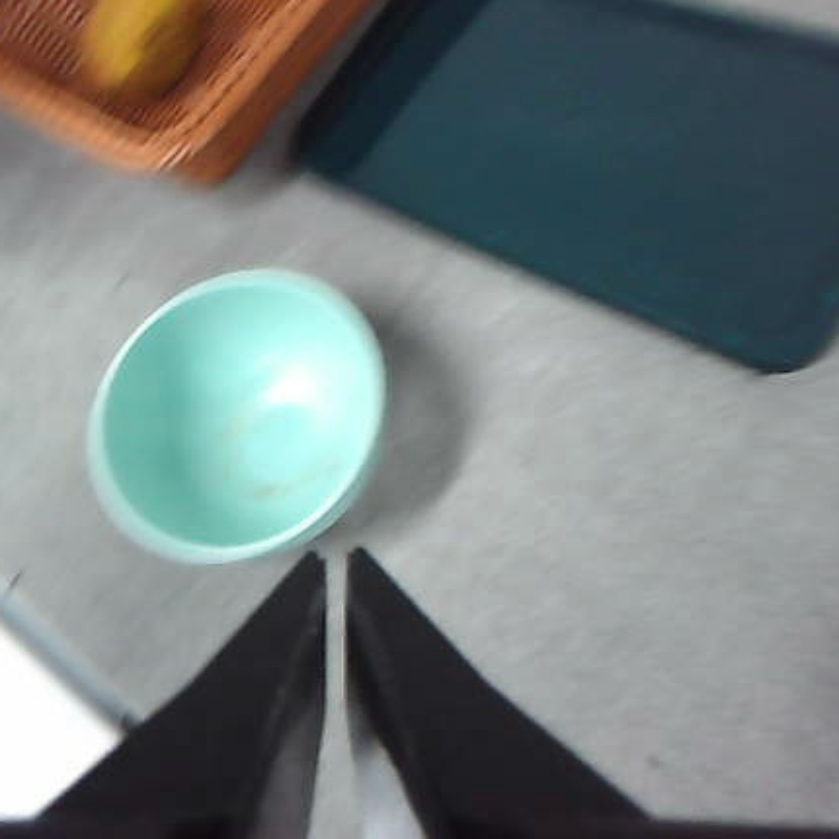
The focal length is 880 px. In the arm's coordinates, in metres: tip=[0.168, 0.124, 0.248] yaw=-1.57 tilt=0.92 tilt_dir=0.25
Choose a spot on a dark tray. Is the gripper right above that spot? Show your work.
Dark tray: pixel (629, 157)
Where the gripper would land: (530, 752)
Error right in the picture ~ 0.071 m
Error up in the picture ~ 0.244 m
Picture right, in the arm's axes = (cos(yaw), sin(yaw)) = (cos(-1.57), sin(-1.57)) = (0.001, -1.000)
Picture up, in the arm's axes = (-sin(yaw), cos(yaw)) = (1.000, 0.001)
Move = error right * picture right + error up * picture up = 0.071 * (0.001, -1.000) + 0.244 * (1.000, 0.001) = (0.244, -0.071) m
Goal = tip + move = (0.168, 0.124) + (0.244, -0.071) = (0.412, 0.053) m
Length of the move = sqrt(0.244**2 + (-0.071)**2) = 0.254 m
Lined up (within 0.02 m)? 0.254 >= 0.02, so no
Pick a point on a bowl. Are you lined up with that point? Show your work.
Bowl: pixel (239, 412)
Where the gripper would land: (530, 752)
Error right in the picture ~ -0.114 m
Error up in the picture ~ 0.144 m
Picture right, in the arm's axes = (cos(yaw), sin(yaw)) = (cos(-1.57), sin(-1.57)) = (0.001, -1.000)
Picture up, in the arm's axes = (-sin(yaw), cos(yaw)) = (1.000, 0.001)
Move = error right * picture right + error up * picture up = -0.114 * (0.001, -1.000) + 0.144 * (1.000, 0.001) = (0.144, 0.114) m
Goal = tip + move = (0.168, 0.124) + (0.144, 0.114) = (0.312, 0.238) m
Length of the move = sqrt(0.144**2 + 0.114**2) = 0.184 m
Lined up (within 0.02 m)? 0.184 >= 0.02, so no
